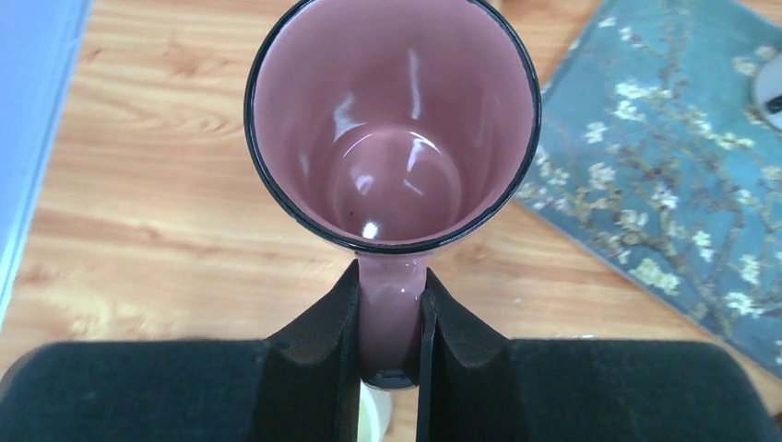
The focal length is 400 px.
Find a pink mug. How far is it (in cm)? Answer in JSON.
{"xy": [392, 100], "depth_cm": 14.4}
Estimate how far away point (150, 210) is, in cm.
36.6
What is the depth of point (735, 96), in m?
0.40
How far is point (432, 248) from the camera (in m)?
0.10
